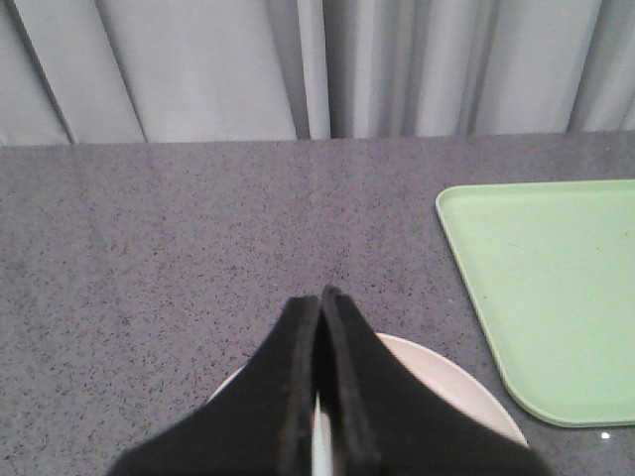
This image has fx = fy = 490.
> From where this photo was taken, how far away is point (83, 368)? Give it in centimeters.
approx. 35.3 cm
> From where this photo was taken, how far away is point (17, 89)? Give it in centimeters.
approx. 57.9 cm
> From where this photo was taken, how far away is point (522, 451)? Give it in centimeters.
approx. 6.1 cm
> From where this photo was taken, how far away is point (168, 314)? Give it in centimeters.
approx. 39.3 cm
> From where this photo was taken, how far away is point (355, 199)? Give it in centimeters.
approx. 51.8 cm
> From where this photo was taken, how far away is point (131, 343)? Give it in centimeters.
approx. 37.1 cm
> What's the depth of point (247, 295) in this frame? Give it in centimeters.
approx. 40.8 cm
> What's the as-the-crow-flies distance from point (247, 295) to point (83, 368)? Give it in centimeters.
approx. 13.0 cm
